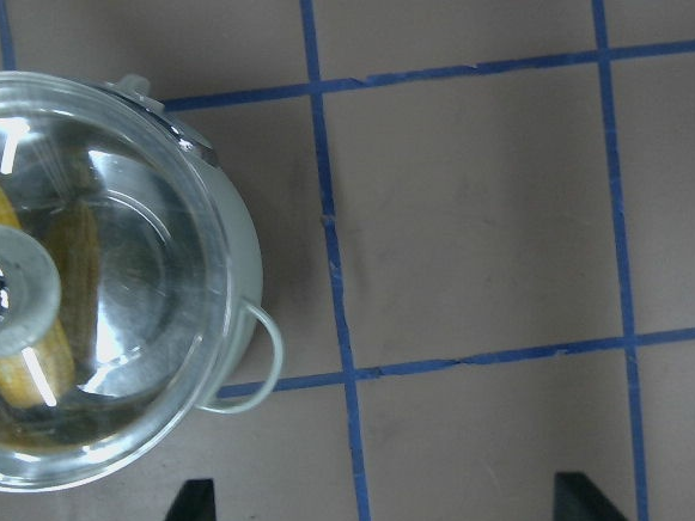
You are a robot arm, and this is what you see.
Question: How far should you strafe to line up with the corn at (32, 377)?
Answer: left 20cm

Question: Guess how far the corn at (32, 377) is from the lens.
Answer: 34cm

